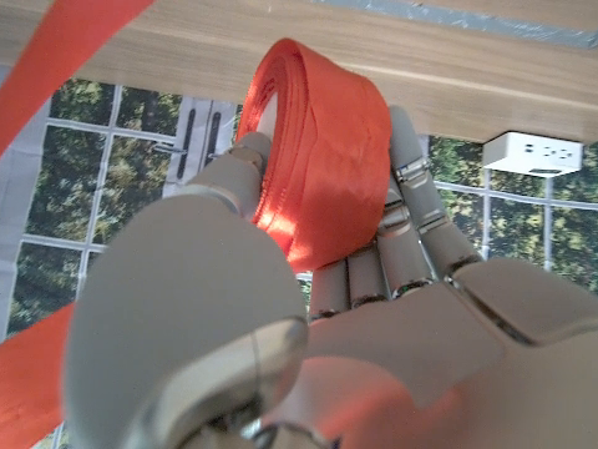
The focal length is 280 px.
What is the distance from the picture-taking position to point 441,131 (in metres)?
0.507

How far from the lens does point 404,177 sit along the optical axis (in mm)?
117

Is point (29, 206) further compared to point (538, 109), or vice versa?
point (29, 206)

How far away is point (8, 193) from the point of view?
0.556m

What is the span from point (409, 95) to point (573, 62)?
18.9 cm

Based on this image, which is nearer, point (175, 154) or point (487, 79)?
point (487, 79)

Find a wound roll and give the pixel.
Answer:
(313, 149)

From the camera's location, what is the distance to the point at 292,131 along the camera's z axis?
9.6cm

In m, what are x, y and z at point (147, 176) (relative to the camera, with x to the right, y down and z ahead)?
(-0.272, -0.080, 0.539)

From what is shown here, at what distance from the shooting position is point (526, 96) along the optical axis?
36.0 cm

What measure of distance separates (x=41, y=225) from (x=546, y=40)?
784mm

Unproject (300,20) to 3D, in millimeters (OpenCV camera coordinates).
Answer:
(4, -206, 312)

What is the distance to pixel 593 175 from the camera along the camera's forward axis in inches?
19.65

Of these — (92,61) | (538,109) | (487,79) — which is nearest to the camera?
(487,79)

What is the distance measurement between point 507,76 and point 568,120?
0.171 meters

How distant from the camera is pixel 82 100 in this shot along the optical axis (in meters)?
0.564

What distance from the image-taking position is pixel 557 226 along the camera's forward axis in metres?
0.506

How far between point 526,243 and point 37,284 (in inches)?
35.85
